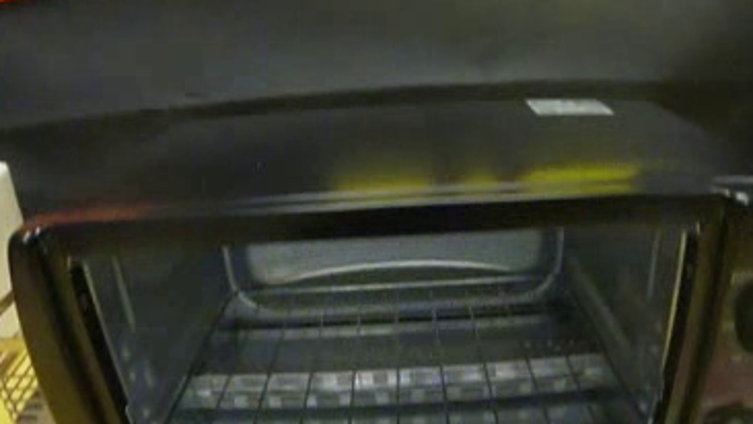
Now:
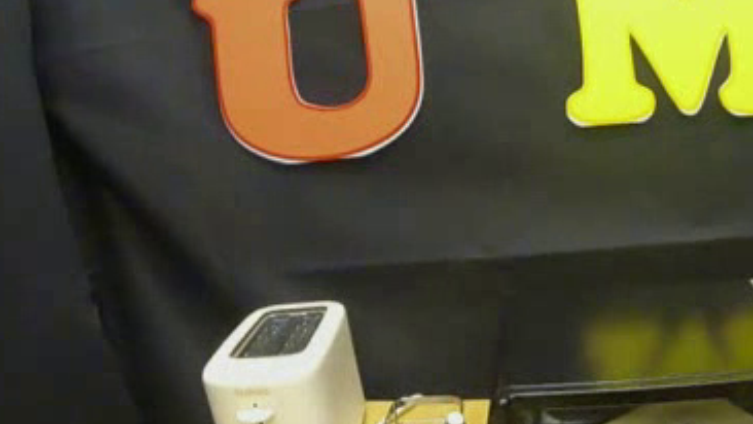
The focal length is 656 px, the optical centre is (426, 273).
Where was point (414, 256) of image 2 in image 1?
[110, 106]
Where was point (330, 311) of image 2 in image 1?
out of view
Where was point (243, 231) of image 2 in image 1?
out of view
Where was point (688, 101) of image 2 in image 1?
out of view
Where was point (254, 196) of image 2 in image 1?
out of view
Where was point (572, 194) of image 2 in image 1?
[315, 26]
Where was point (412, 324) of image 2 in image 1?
[105, 202]
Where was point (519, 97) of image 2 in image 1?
out of view
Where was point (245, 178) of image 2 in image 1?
out of view
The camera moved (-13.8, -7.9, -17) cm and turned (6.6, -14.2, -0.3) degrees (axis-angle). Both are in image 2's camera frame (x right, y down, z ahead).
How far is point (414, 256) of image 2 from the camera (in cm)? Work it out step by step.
Same point in image 1: (110, 106)
Lens distortion: too large to triangulate
Estimated depth: about 77.9 cm
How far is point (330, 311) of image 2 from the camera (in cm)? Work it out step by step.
Same point in image 1: out of view, so can't triangulate
Estimated depth: about 68.0 cm
